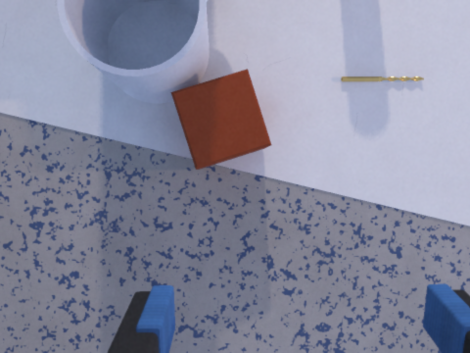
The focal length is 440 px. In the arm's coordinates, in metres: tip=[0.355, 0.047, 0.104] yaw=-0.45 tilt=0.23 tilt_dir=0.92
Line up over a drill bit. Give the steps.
Drill bit: at (380, 78)
Spot straight below the gripper: (254, 231)
Gap right in the picture ≈ 0.080 m
Gap up in the picture ≈ 0.098 m
Picture right, in the arm's axes = (cos(yaw), sin(yaw)) = (cos(-0.45), sin(-0.45)) = (0.900, -0.435)
Picture up, in the arm's axes = (-sin(yaw), cos(yaw)) = (0.435, 0.900)
Move = gap right × picture right + gap up × picture up = 0.080 × (0.900, -0.435) + 0.098 × (0.435, 0.900) = (0.115, 0.053) m
Target = tip + move = (0.355, 0.047) + (0.115, 0.053) = (0.470, 0.100) m
Length of the move = √(0.115² + 0.053²) = 0.127 m
Lined up before moving (within 0.02 m)? 0.127 ≥ 0.02, so no
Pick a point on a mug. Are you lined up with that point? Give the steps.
Mug: at (141, 42)
Spot straight below the gripper: (254, 231)
Gap right in the picture ≈ -0.070 m
Gap up in the picture ≈ 0.117 m
Picture right, in the arm's axes = (cos(yaw), sin(yaw)) = (cos(-0.45), sin(-0.45)) = (0.900, -0.435)
Picture up, in the arm's axes = (-sin(yaw), cos(yaw)) = (0.435, 0.900)
Move = gap right × picture right + gap up × picture up = -0.070 × (0.900, -0.435) + 0.117 × (0.435, 0.900) = (-0.012, 0.136) m
Target = tip + move = (0.355, 0.047) + (-0.012, 0.136) = (0.343, 0.183) m
Length of the move = √((-0.012)² + 0.136²) = 0.137 m
Lined up (within 0.02 m)? 0.137 ≥ 0.02, so no
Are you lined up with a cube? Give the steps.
Cube: at (221, 119)
Spot straight below the gripper: (254, 231)
Gap right in the picture ≈ -0.021 m
Gap up in the picture ≈ 0.066 m
Picture right, in the arm's axes = (cos(yaw), sin(yaw)) = (cos(-0.45), sin(-0.45)) = (0.900, -0.435)
Picture up, in the arm's axes = (-sin(yaw), cos(yaw)) = (0.435, 0.900)
Move = gap right × picture right + gap up × picture up = -0.021 × (0.900, -0.435) + 0.066 × (0.435, 0.900) = (0.010, 0.069) m
Target = tip + move = (0.355, 0.047) + (0.010, 0.069) = (0.365, 0.116) m
Length of the move = √(0.010² + 0.069²) = 0.070 m
Lined up (within 0.02 m)? 0.070 ≥ 0.02, so no
